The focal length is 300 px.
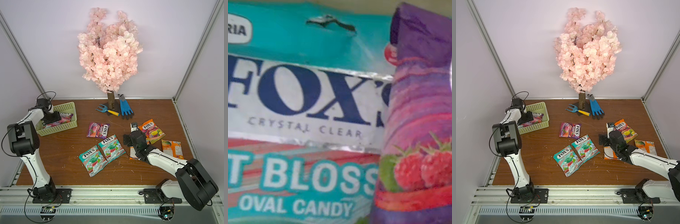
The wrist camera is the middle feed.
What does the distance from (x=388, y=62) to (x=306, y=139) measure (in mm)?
38

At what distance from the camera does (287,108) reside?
0.114 metres

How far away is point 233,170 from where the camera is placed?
0.115m

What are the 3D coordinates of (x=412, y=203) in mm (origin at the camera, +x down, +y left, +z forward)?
(25, -21, 84)

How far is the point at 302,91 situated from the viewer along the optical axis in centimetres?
11.4

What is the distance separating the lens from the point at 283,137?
113mm

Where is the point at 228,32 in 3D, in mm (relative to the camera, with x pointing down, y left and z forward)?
(-25, 35, 122)

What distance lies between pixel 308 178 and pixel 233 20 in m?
0.057

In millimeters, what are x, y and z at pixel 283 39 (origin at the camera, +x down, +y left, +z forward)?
(-23, 17, 118)

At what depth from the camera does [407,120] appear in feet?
0.287

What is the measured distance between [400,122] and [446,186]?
0.023 meters

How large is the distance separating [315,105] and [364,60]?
0.023 meters

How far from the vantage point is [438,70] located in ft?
0.283

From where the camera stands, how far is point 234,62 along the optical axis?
120 millimetres

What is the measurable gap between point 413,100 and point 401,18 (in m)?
0.025

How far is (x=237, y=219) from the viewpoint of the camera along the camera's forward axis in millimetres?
113

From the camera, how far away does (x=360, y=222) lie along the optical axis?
0.107 m
